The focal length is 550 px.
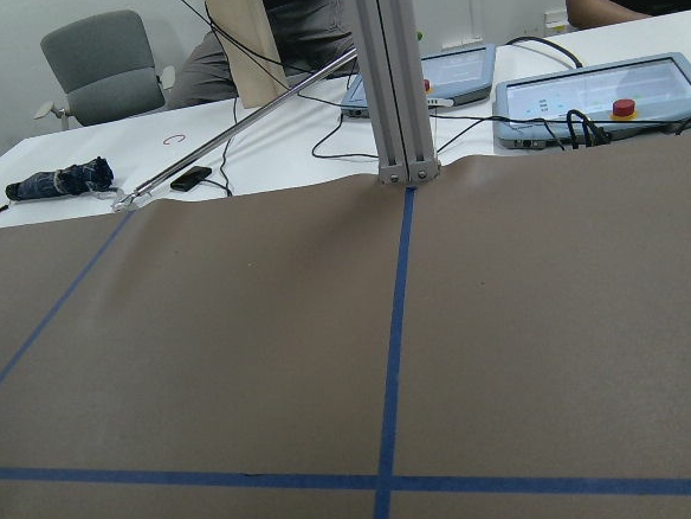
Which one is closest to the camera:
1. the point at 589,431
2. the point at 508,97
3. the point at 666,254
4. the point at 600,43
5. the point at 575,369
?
the point at 589,431

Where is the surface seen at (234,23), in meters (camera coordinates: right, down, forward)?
(-0.242, -0.516, 1.178)

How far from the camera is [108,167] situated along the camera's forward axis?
1113 millimetres

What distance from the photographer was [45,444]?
458 mm

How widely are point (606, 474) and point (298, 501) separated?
193 mm

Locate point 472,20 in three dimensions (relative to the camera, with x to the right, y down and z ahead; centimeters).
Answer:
(53.9, -101.2, 230.8)

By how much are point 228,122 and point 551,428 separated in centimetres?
105.9

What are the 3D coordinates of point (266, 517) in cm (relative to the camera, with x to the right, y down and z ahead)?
(-5.2, 17.0, 36.2)

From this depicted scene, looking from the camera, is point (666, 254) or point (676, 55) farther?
point (676, 55)

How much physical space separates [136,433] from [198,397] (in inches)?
2.17

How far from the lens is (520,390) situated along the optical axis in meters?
0.392

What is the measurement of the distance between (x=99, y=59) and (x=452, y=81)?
1.839 m

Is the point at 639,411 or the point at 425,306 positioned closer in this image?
the point at 639,411

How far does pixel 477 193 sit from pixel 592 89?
43.5 cm

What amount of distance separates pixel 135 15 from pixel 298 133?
1592mm

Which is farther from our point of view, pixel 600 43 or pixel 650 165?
pixel 600 43

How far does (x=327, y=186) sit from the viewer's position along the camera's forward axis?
0.686 meters

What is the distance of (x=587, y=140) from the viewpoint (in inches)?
27.56

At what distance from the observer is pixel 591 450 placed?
0.347 m

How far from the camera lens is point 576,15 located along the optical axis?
1.467 m

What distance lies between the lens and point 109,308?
593mm

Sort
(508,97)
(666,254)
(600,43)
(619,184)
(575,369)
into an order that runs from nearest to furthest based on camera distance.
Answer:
(575,369) < (666,254) < (619,184) < (508,97) < (600,43)

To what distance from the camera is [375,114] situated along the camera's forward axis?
594 mm
